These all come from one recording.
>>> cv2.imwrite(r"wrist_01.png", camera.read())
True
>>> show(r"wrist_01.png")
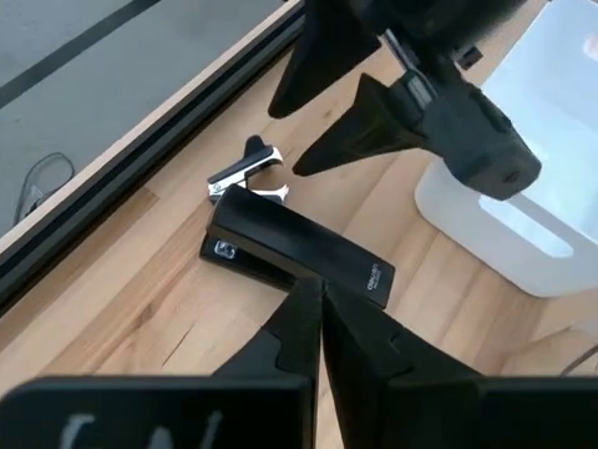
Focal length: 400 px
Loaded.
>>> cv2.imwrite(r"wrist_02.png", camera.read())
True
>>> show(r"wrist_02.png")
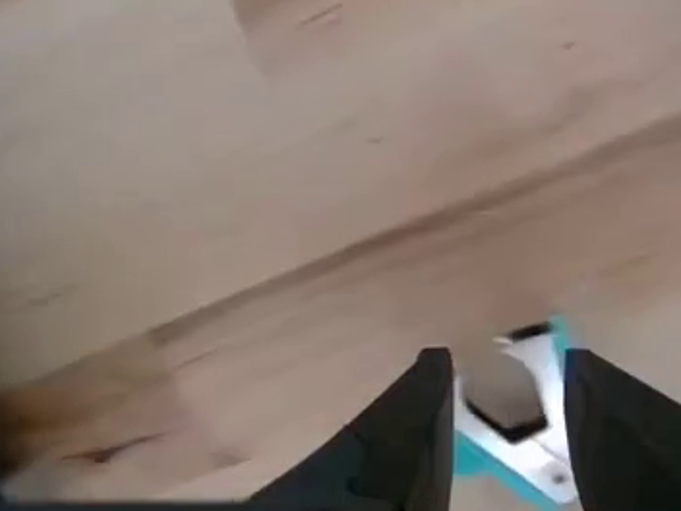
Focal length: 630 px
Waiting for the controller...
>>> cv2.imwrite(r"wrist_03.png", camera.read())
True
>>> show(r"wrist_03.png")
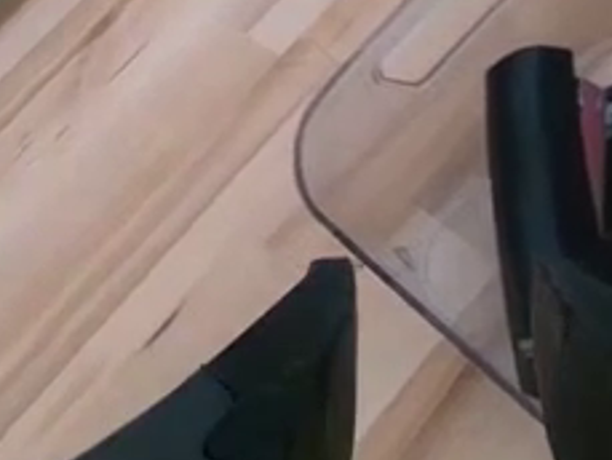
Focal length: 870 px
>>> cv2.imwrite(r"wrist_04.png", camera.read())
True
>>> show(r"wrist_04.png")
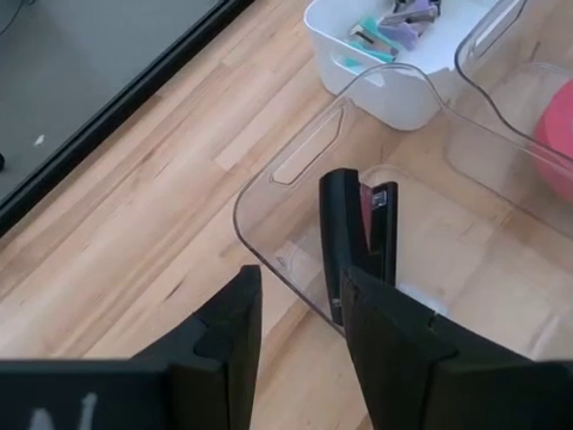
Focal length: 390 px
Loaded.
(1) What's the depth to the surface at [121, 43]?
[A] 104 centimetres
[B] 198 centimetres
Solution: B
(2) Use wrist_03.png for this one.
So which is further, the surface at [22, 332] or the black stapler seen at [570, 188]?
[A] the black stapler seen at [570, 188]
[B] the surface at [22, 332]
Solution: B
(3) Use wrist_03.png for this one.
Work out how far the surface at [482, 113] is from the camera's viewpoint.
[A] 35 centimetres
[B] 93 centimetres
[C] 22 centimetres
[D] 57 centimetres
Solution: A
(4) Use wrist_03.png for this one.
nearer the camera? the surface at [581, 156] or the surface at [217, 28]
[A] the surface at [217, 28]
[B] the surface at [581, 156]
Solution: B
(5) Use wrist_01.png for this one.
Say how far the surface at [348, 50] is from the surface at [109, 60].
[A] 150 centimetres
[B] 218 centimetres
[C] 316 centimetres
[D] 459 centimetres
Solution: A
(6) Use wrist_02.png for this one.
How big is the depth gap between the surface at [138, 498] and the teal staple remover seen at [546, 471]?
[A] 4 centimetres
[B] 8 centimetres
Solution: A
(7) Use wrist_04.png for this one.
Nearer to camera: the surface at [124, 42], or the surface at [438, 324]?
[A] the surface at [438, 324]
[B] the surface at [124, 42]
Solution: A
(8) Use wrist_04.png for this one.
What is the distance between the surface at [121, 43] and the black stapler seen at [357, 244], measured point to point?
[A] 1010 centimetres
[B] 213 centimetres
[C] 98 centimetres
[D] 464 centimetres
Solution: B
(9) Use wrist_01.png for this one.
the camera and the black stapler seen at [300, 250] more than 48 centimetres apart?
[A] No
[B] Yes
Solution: A
